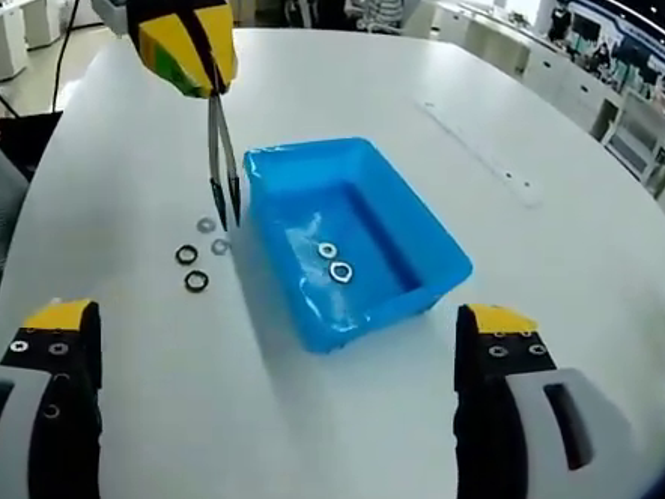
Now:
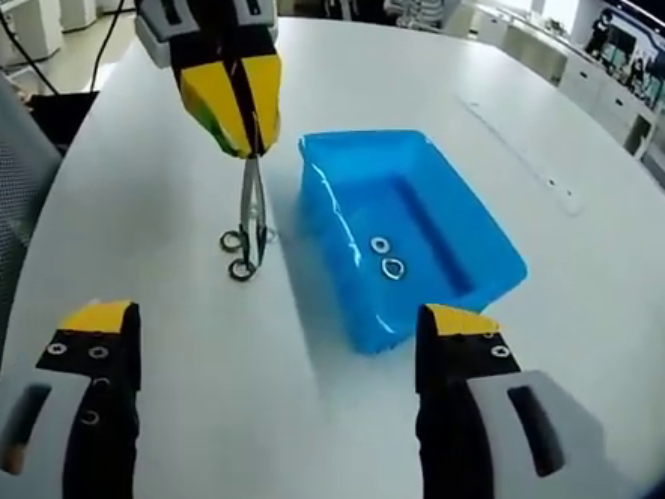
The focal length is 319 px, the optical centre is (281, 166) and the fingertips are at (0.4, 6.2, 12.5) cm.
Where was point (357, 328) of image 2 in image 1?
[306, 330]
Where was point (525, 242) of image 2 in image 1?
[477, 238]
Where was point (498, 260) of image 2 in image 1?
[444, 258]
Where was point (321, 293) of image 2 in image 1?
[272, 299]
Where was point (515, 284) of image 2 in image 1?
[461, 281]
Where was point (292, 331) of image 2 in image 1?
[245, 335]
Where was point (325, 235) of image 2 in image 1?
[274, 244]
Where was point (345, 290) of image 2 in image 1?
[293, 295]
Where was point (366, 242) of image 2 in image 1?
[313, 249]
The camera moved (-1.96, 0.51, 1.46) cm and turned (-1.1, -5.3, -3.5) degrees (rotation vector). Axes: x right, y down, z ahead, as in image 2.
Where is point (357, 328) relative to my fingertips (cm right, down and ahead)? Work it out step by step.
Same point in image 1: (306, 330)
Lens distortion: too large to triangulate
Estimated depth ≈ 16.9 cm
Right of the camera ≈ 4.5 cm
Down from the camera ≈ 9.7 cm
From the fingertips = (right, down, depth) - fingertips = (4.5, 9.7, 16.9) - (0.4, 6.2, 12.5) = (4.1, 3.5, 4.4) cm
Would closing now pinch that exact spot? no
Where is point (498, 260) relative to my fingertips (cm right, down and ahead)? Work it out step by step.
Same point in image 1: (444, 258)
Lens distortion: too large to triangulate
Estimated depth ≈ 18.0 cm
Right of the camera ≈ 15.4 cm
Down from the camera ≈ 6.7 cm
From the fingertips = (right, down, depth) - fingertips = (15.4, 6.7, 18.0) - (0.4, 6.2, 12.5) = (15.0, 0.5, 5.5) cm
Would closing now pinch that exact spot? no
